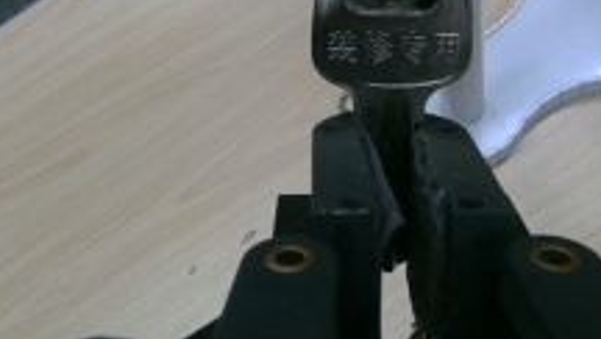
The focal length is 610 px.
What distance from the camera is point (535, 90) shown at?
268 millimetres

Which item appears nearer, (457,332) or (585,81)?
(457,332)

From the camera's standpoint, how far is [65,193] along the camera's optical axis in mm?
329

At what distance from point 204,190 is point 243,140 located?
3.2 centimetres

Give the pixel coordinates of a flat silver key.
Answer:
(390, 37)

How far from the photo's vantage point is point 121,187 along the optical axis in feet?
1.053

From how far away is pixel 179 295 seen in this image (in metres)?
0.299

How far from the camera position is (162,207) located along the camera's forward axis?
1.023ft

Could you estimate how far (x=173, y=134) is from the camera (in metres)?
0.321

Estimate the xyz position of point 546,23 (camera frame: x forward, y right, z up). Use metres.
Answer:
(0.273, 0.116, 0.069)

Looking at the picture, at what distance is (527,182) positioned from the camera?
0.276 metres

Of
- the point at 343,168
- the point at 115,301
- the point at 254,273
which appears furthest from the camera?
the point at 115,301

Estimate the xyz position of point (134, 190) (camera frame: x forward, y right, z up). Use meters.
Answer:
(0.318, -0.084, -0.010)

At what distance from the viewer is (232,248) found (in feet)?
0.975

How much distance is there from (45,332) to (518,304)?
0.295 meters

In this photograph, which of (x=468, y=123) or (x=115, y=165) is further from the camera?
(x=115, y=165)

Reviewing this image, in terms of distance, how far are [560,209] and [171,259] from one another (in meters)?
0.186

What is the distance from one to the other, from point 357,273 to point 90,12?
1.049ft
